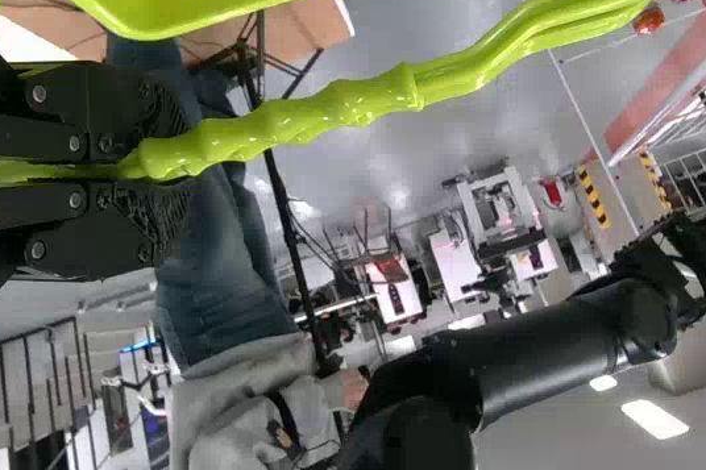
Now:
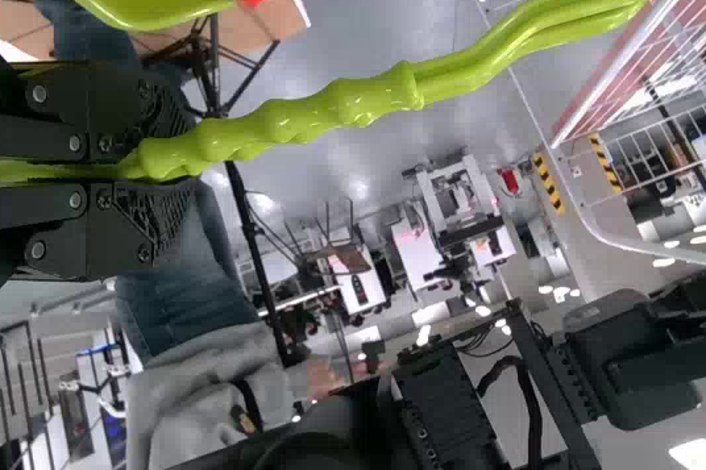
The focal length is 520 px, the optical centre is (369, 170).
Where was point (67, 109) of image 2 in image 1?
on the gripper
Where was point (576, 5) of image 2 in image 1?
moved
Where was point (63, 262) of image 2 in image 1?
on the gripper
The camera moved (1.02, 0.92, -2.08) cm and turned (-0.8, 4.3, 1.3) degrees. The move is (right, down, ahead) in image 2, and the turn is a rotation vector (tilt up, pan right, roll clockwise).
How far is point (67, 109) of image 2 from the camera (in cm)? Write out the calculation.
In image 1: it moves with the camera, so can't triangulate
Depth ≈ 14.9 cm
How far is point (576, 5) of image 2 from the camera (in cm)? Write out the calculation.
In image 1: it moved, so can't triangulate
Depth ≈ 17.2 cm
